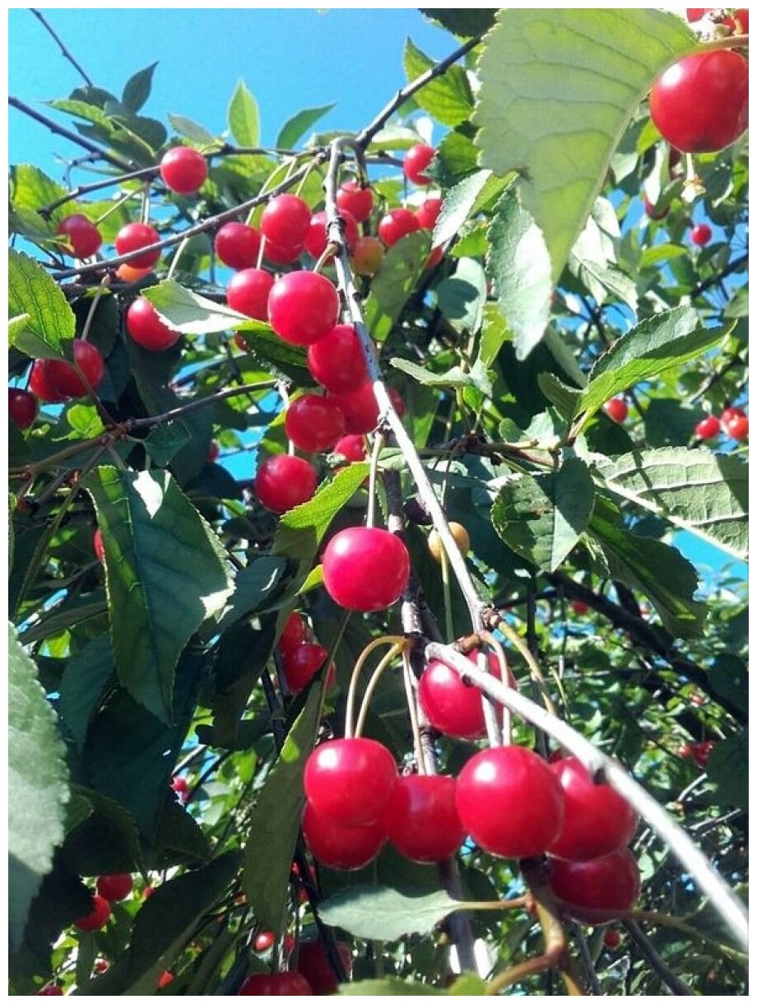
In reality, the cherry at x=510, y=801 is 19 mm wide.
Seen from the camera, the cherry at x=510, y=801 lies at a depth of 207 mm.
